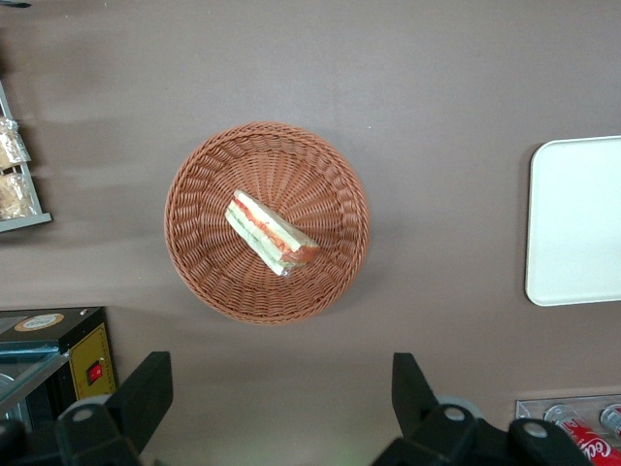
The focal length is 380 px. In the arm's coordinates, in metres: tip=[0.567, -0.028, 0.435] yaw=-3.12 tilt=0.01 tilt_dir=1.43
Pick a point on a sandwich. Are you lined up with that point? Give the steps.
Sandwich: at (270, 233)
Going straight down, the gripper lands at: (304, 223)
Gap right in the picture ≈ -0.043 m
Gap up in the picture ≈ -0.001 m
Picture right, in the arm's axes = (cos(yaw), sin(yaw)) = (cos(-3.12), sin(-3.12)) = (-1.000, -0.022)
Picture up, in the arm's axes = (-sin(yaw), cos(yaw)) = (0.022, -1.000)
Move = gap right × picture right + gap up × picture up = -0.043 × (-1.000, -0.022) + (-0.001) × (0.022, -1.000) = (0.043, 0.002) m
Target = tip + move = (0.567, -0.028) + (0.043, 0.002) = (0.610, -0.026) m
Distance to move = √(0.043² + 0.002²) = 0.043 m
Lined up (within 0.02 m)? 0.043 ≥ 0.02, so no
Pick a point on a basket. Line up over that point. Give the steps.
Basket: at (199, 268)
Going straight down, the gripper lands at: (304, 223)
Gap right in the picture ≈ -0.160 m
Gap up in the picture ≈ -0.064 m
Picture right, in the arm's axes = (cos(yaw), sin(yaw)) = (cos(-3.12), sin(-3.12)) = (-1.000, -0.022)
Picture up, in the arm's axes = (-sin(yaw), cos(yaw)) = (0.022, -1.000)
Move = gap right × picture right + gap up × picture up = -0.160 × (-1.000, -0.022) + (-0.064) × (0.022, -1.000) = (0.159, 0.068) m
Target = tip + move = (0.567, -0.028) + (0.159, 0.068) = (0.726, 0.040) m
Distance to move = √(0.159² + 0.068²) = 0.173 m
Lined up before moving (within 0.02 m)? 0.173 ≥ 0.02, so no
